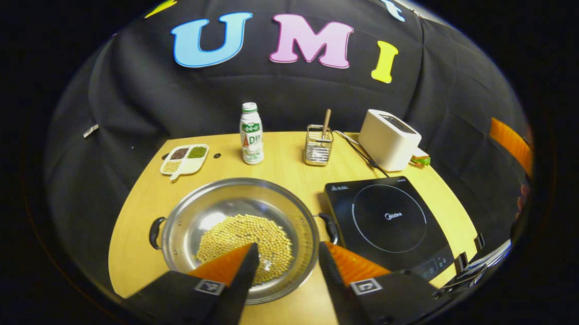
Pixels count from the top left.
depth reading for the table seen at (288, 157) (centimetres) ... 53.0
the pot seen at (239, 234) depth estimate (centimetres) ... 29.2
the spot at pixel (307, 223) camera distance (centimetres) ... 26.2
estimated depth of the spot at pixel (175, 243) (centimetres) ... 21.6
